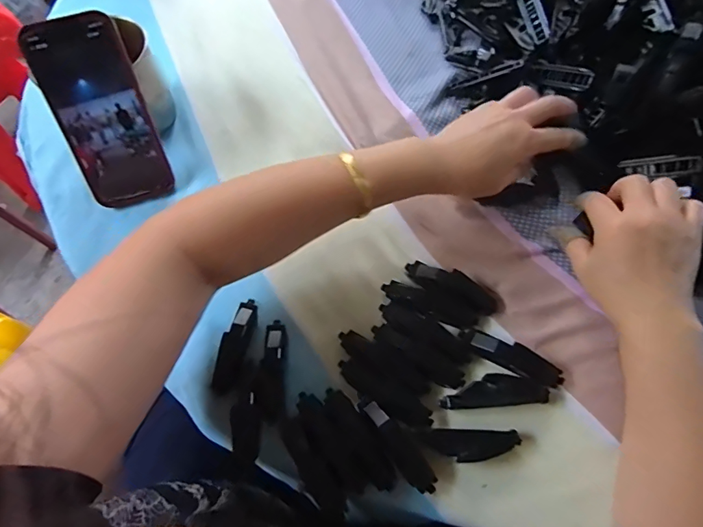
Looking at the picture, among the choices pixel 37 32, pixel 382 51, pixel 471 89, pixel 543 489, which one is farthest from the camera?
pixel 382 51

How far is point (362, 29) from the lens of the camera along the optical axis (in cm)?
56.9

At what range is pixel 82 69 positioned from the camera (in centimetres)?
37.8

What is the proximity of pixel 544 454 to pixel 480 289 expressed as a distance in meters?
0.131

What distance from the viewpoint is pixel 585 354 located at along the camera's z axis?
36.2 cm

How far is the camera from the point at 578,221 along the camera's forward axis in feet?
1.351

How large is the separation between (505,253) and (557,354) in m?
0.098

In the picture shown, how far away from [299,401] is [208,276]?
12.2 cm

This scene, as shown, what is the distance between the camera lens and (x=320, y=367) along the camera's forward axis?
36.0 centimetres

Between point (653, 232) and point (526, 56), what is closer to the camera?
point (653, 232)

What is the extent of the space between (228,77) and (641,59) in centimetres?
42.5

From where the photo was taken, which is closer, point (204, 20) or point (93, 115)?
point (93, 115)

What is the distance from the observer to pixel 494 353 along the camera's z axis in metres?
0.356

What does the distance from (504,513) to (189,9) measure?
659mm

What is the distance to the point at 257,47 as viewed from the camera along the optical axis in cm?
52.6

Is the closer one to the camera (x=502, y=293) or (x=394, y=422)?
(x=394, y=422)

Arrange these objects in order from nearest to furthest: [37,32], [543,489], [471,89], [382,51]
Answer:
[543,489]
[37,32]
[471,89]
[382,51]

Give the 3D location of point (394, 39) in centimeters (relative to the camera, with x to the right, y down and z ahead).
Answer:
(5.2, -27.6, 55.5)

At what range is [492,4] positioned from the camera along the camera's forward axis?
52.5 cm

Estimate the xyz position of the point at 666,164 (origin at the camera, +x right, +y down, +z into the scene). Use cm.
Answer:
(28.0, -8.8, 41.1)

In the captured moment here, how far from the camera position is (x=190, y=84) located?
497mm

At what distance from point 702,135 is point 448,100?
0.235m

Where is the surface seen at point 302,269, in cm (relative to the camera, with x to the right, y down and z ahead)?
(-4.4, 0.6, 39.5)
